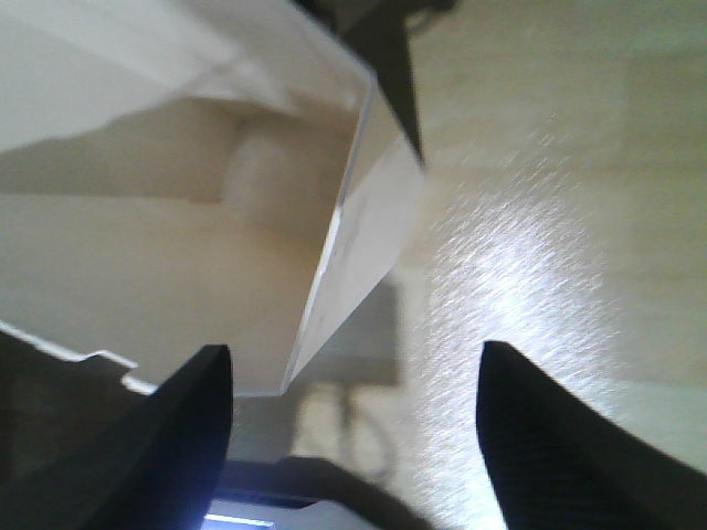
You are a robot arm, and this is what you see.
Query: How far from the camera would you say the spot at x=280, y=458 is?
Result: Maybe 76.4 centimeters.
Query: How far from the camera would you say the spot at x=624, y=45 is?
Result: Maybe 64.9 centimeters.
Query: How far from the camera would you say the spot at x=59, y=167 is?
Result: Maybe 47.0 centimeters.
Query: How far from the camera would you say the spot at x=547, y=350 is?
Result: Maybe 66.6 centimeters.
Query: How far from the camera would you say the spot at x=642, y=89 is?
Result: Maybe 64.7 centimeters.
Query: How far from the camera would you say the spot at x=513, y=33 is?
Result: Maybe 67.7 centimeters.
